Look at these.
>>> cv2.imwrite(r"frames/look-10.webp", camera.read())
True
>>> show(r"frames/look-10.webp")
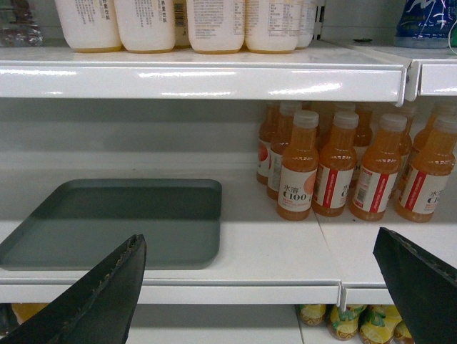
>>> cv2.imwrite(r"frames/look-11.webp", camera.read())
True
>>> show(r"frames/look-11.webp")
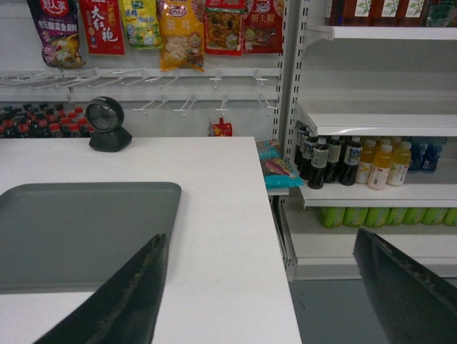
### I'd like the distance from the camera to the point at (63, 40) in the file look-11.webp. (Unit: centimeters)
103.1 cm

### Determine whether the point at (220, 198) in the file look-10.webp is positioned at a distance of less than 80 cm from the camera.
Yep

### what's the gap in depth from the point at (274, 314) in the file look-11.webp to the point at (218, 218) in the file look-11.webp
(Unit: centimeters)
15.7 cm

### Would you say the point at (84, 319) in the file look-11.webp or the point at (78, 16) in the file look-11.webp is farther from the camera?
The point at (78, 16) in the file look-11.webp

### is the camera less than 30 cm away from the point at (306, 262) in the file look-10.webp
Nope

